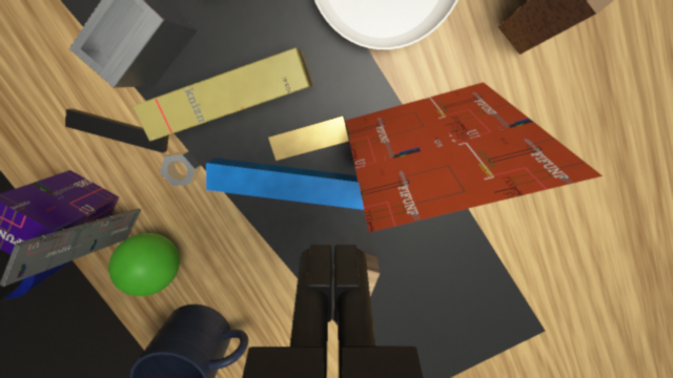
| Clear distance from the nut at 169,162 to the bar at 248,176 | 15 millimeters |
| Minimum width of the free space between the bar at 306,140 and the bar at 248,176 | 6 millimeters |
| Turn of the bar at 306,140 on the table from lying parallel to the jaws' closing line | 16° |
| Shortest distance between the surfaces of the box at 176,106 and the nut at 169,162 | 22 millimeters |
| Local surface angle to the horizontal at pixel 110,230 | 75° |
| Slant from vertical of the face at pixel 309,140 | 90° |
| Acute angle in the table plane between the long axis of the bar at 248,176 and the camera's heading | 86° |
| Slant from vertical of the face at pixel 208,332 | 0° |
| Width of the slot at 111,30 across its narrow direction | 21 millimeters |
